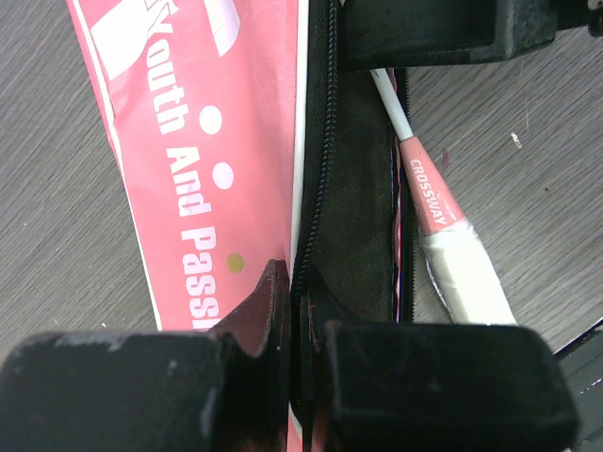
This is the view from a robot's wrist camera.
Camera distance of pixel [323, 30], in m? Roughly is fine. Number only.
0.12
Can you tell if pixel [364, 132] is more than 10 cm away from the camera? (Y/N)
Y.
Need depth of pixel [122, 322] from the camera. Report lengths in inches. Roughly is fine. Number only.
9
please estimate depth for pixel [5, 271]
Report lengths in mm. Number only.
227
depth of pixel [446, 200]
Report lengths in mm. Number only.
175
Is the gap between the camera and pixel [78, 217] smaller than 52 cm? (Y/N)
Y.
